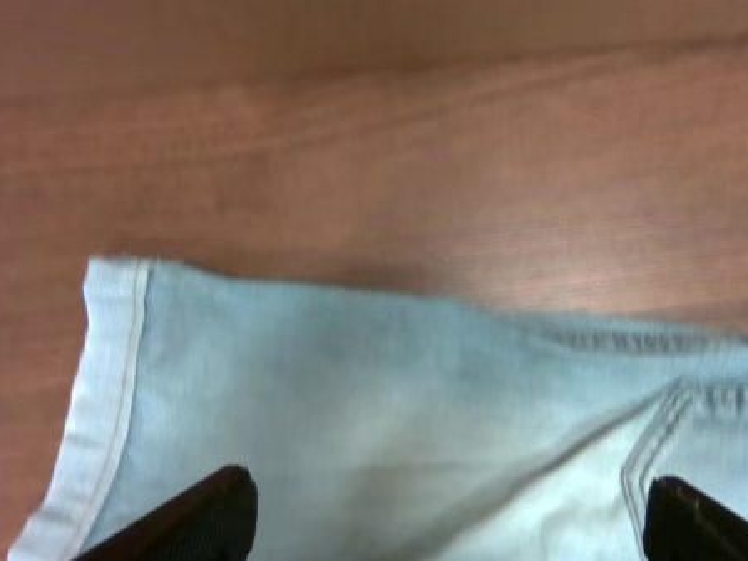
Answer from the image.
1. How far past the fingertips, in the pointing direction, is the denim (inches)? Answer in JSON.
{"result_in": 7}
